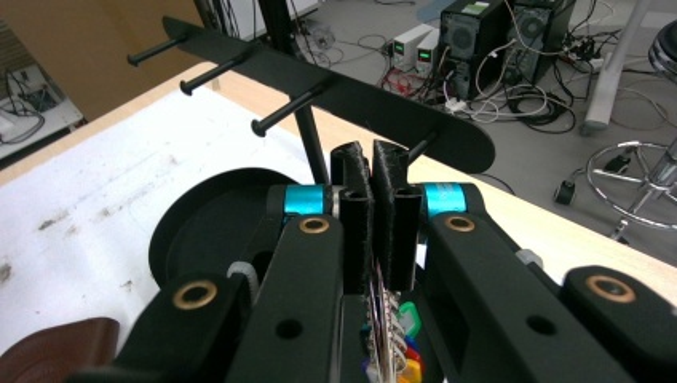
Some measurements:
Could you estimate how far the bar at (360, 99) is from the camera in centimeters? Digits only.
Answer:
16.0
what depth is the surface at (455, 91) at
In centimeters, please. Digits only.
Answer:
153.6
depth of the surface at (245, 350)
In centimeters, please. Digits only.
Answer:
4.7
